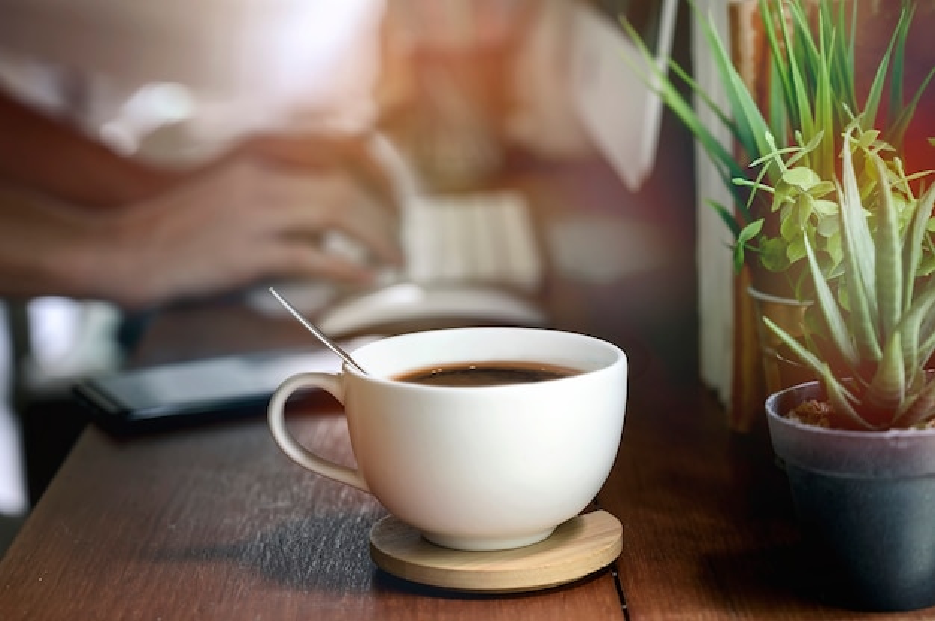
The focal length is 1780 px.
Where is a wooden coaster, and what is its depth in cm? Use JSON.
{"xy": [505, 565], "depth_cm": 60.5}
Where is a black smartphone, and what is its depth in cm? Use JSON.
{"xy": [196, 390], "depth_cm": 88.7}
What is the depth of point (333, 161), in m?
1.361
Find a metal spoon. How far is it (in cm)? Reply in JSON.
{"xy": [317, 332], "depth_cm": 63.9}
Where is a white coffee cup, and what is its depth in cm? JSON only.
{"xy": [475, 433], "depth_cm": 58.9}
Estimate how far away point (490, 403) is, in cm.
58.6
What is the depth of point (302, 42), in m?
1.362
